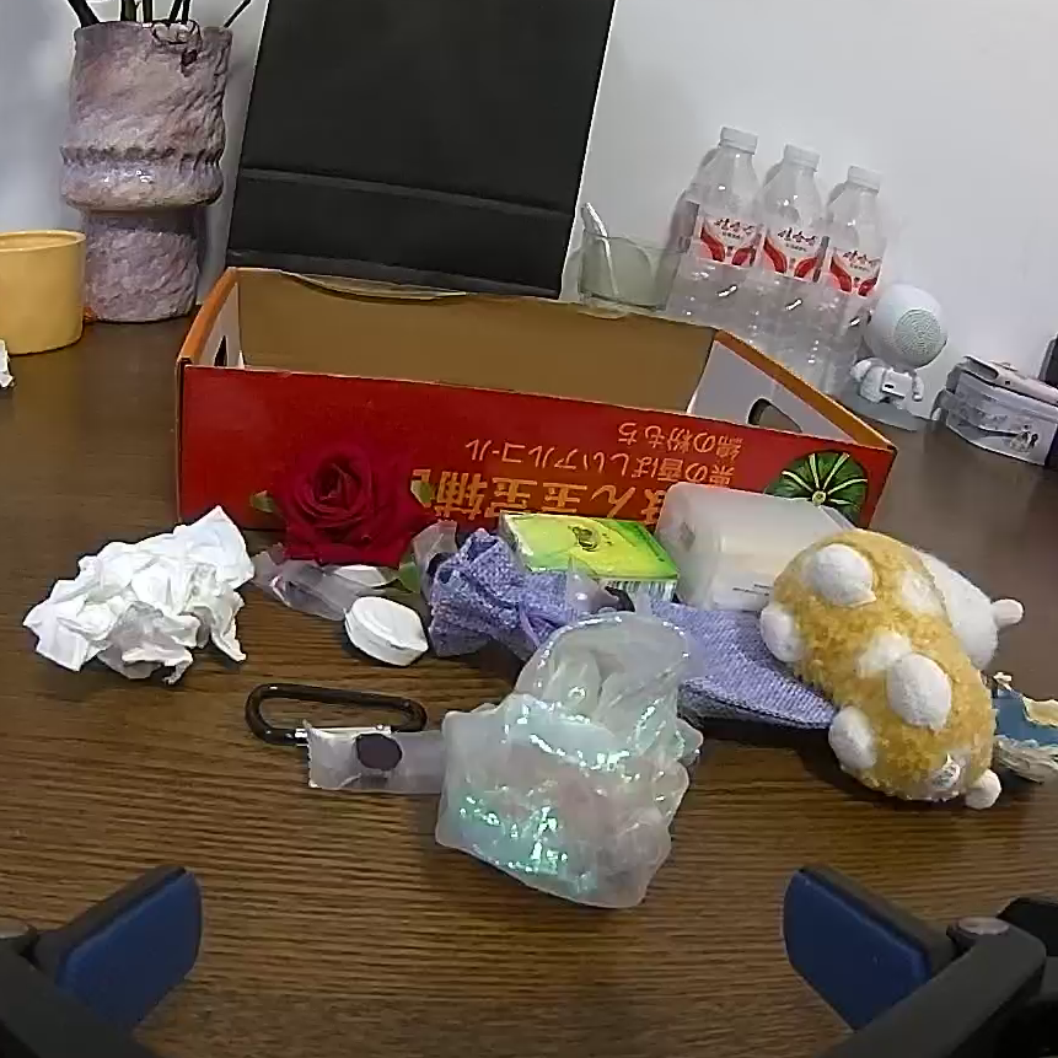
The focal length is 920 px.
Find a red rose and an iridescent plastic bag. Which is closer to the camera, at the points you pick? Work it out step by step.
Red rose: pixel (345, 503), depth ≈ 33.7 cm
Iridescent plastic bag: pixel (563, 780), depth ≈ 20.4 cm
Depths: 20.4 < 33.7
Closer to the camera: iridescent plastic bag
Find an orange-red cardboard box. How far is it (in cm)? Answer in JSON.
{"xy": [522, 403], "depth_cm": 36.5}
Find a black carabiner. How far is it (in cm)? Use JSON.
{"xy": [413, 714], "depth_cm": 28.8}
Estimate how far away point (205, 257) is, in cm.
71.7
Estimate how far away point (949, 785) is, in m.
0.267
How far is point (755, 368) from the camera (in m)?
0.547
